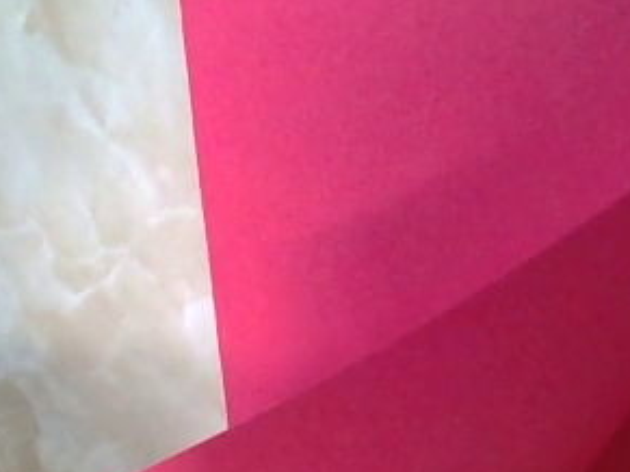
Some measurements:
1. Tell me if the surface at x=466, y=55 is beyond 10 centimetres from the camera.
no
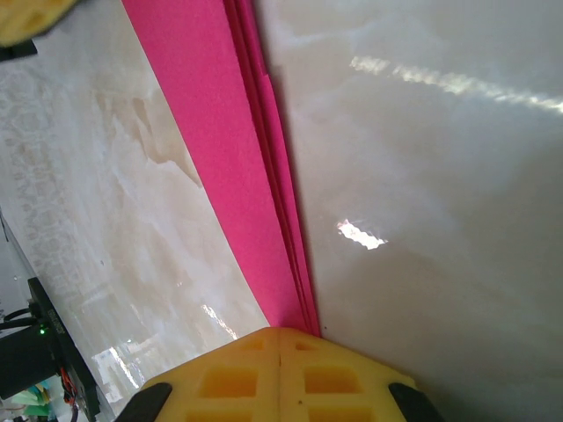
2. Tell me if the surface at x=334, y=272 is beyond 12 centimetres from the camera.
no
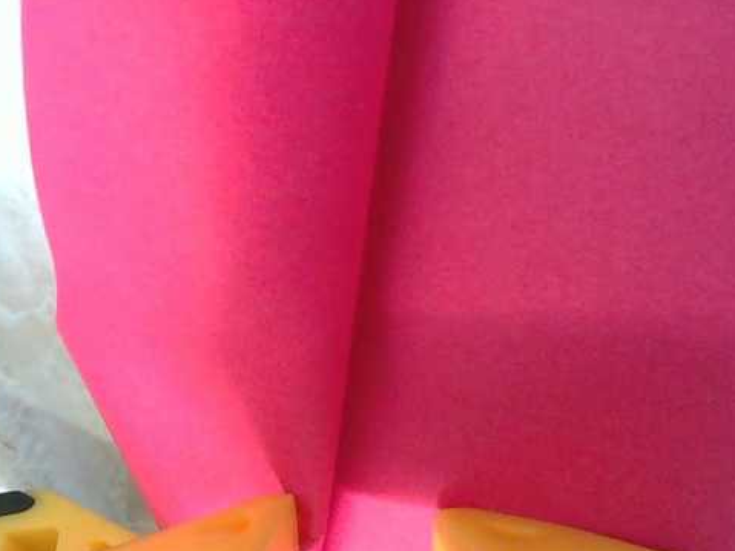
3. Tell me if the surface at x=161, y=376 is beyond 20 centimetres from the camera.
no
